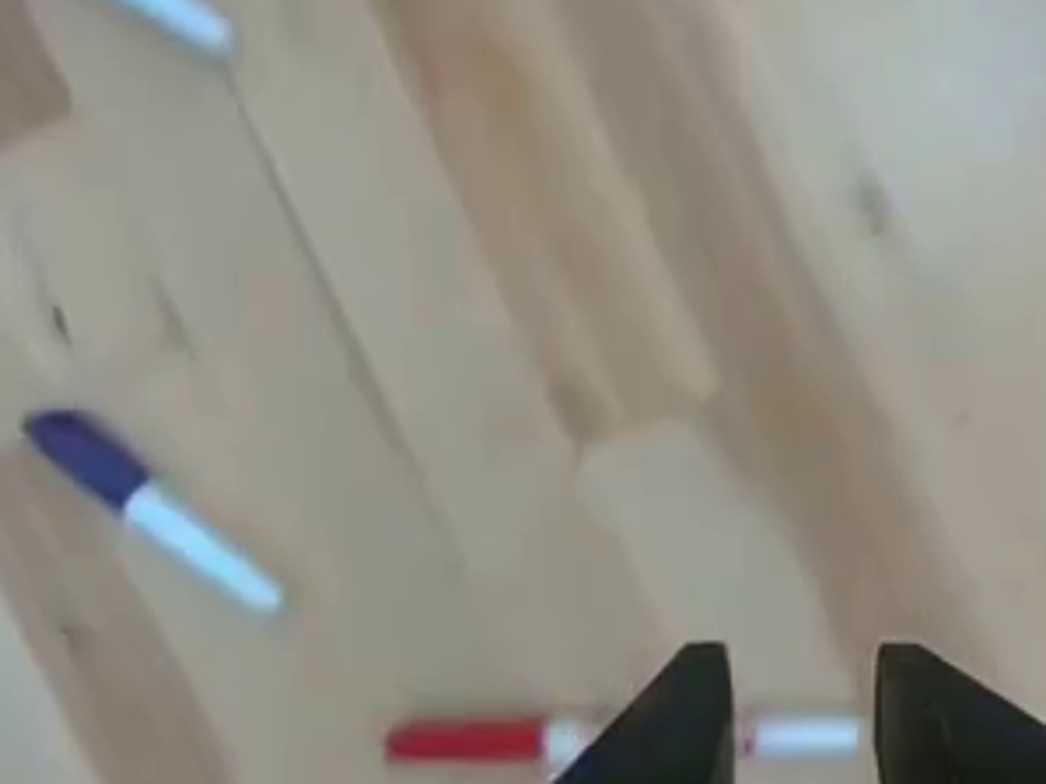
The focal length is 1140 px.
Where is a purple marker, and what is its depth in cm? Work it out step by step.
Pixel: (71, 439)
Edge pixels: (42, 414), (268, 612)
Size in the image = √((268 − 42)² + (612 − 414)²) = 300 px
Physical size ≈ 8.6 cm
Depth = focal length × physical size ÷ size in the image = 1140 × 8.6 ÷ 300 = 32.7 cm
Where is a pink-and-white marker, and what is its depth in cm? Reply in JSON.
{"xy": [166, 1], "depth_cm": 30.2}
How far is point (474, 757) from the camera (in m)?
0.326
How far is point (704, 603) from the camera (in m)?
0.323
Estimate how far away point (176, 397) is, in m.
0.325
